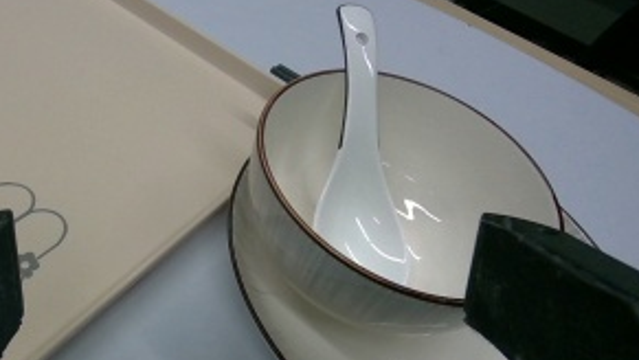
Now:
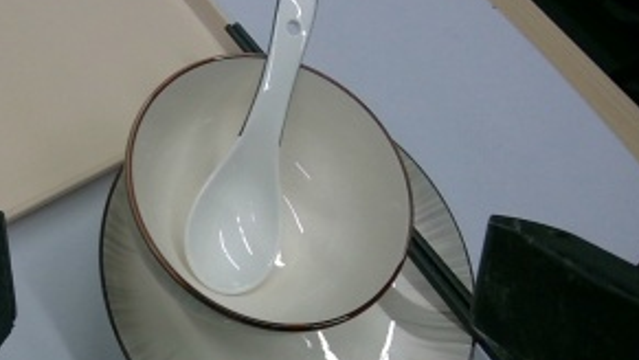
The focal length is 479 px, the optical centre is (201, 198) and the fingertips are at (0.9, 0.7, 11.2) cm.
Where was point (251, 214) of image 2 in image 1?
[372, 217]
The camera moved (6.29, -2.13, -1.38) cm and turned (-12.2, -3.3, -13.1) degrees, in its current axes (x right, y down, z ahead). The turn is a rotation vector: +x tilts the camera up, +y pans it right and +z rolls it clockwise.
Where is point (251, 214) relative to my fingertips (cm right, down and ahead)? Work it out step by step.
Match in image 1: (372, 217)
Lens distortion: small
Without the rotation = (372, 217) rotated by (12.2, 3.3, 13.1) degrees = (407, 157)
Disparity in x = 407 − 251 = 156 px
Pixels from centre = 407 − 201 = 206 px
Depth = (focal length × move right − pixels from centre × move ahead) / disparity = (479 × 6.29 − 206 × (-1.38)) / 156 = (3012.91 − (-284.28)) / 156 = 3297.19 / 156 = 21.1 cm
Right of the camera = (x − centre x) × depth / focal length = (251 − 201) × 21.1 / 479 = 2.2 cm
Down from the camera = (y − centre y) × depth / focal length = (214 − 198) × 21.1 / 479 = 0.7 cm
From the fingertips = (right, down, depth) − fingertips = (2.2, 0.7, 21.1) − (0.9, 0.7, 11.2) = (1.3, 0.0, 9.9) cm
If I closed now, would that point be between the fingertips? no
